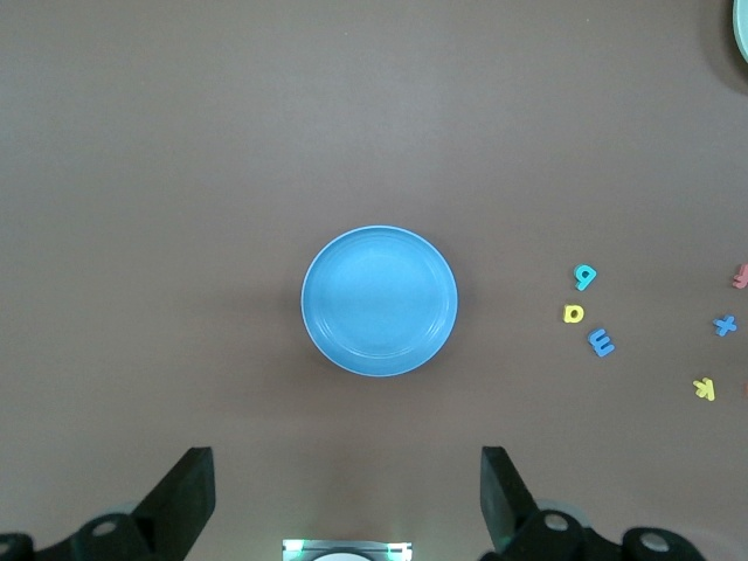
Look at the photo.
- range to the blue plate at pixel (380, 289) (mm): 591
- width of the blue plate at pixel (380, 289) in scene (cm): 19.7
